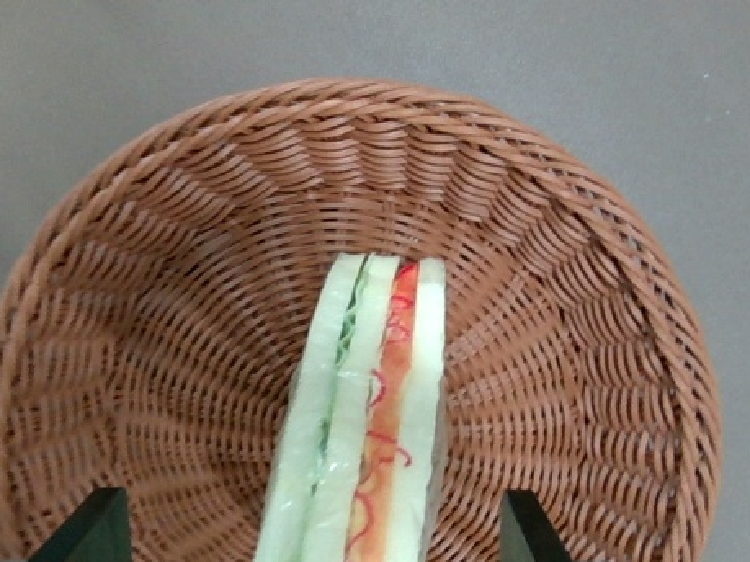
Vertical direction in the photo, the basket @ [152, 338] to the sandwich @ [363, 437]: down.
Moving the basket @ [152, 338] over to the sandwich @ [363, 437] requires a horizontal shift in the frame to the right.
